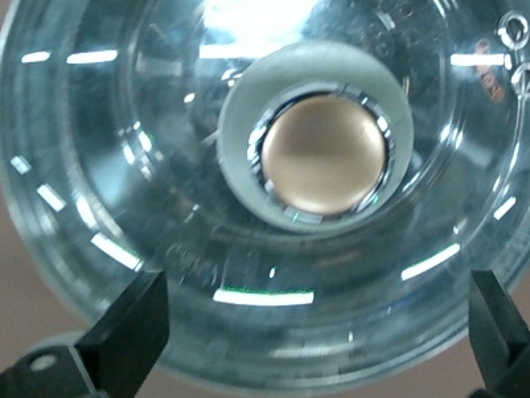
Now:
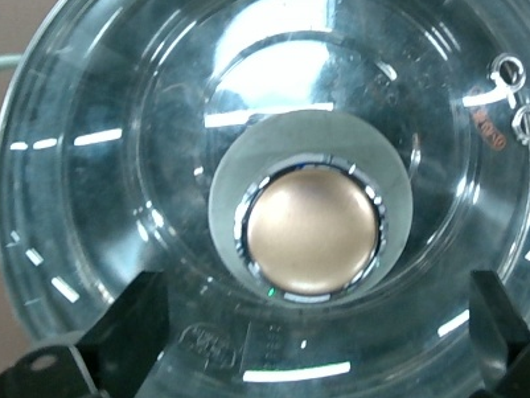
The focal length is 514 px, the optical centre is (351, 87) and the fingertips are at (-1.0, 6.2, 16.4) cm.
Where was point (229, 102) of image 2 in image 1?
[222, 35]
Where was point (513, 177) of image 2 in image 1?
[496, 134]
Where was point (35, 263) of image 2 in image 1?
[20, 171]
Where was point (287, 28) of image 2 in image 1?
out of view
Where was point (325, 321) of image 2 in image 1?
[305, 254]
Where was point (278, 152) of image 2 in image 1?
[293, 80]
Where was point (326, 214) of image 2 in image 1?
[339, 141]
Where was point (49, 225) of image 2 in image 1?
[46, 133]
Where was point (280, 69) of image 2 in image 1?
[275, 7]
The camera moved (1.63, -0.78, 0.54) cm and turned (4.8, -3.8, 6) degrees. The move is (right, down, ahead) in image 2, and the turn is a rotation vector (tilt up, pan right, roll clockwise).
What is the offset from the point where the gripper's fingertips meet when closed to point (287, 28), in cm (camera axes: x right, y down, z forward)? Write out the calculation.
Same point in image 1: out of view, so can't triangulate
Estimated depth ≈ 27.2 cm
Right of the camera = (x − centre x) × depth ÷ focal length = (287 − 351) × 27.2 ÷ 514 = -3.4 cm
Down from the camera = (y − centre y) × depth ÷ focal length = (28 − 87) × 27.2 ÷ 514 = -3.1 cm
Offset = (right, down, depth) − fingertips = (-3.4, -3.1, 27.2) − (-1.0, 6.2, 16.4) = (-2.4, -9.3, 10.8) cm
Would closing now pinch that exact spot? no
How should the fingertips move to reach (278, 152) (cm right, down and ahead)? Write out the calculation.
Same point in image 1: (293, 80)
Lens distortion: small
Corrected for the turn = (293, 80) rotated by (-4.8, 3.8, -6) degrees = (329, 127)
Disparity in x = 329 − 278 = 51 px
Pixels from centre = 329 − 351 = -22 px
Depth = (focal length × move right − pixels from centre × move ahead) ÷ disparity = (514 × 1.63 − (-22) × 0.54) ÷ 51 = (837.82 − (-11.88)) ÷ 51 = 849.7 ÷ 51 = 16.7 cm
Right of the camera = (x − centre x) × depth ÷ focal length = (278 − 351) × 16.7 ÷ 514 = -2.4 cm
Down from the camera = (y − centre y) × depth ÷ focal length = (152 − 87) × 16.7 ÷ 514 = 2.1 cm
Offset = (right, down, depth) − fingertips = (-2.4, 2.1, 16.7) − (-1.0, 6.2, 16.4) = (-1.4, -4.1, 0.3) cm
Would closing now pinch that exact spot? no
